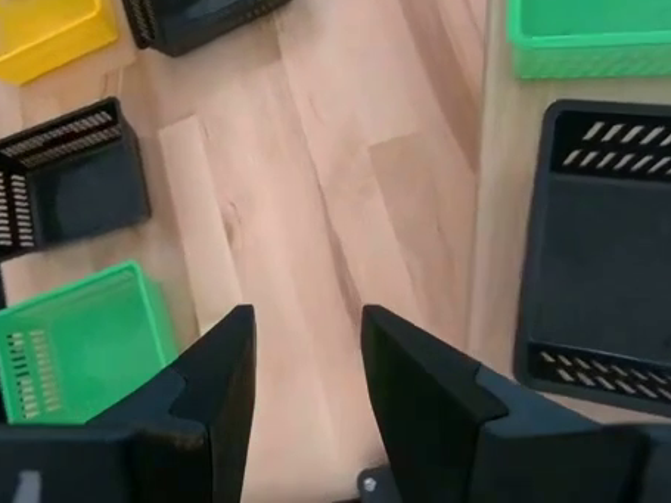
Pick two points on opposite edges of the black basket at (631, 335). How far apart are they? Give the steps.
Actual size ≈ 11.1 cm
Opposite edges: (628, 407), (645, 105)
Size in pixels = sqrt((645 - 628)^2 + (407 - 105)^2) = 302 px
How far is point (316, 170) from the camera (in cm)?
41.2
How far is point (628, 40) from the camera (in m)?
0.180
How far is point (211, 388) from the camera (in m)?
0.066
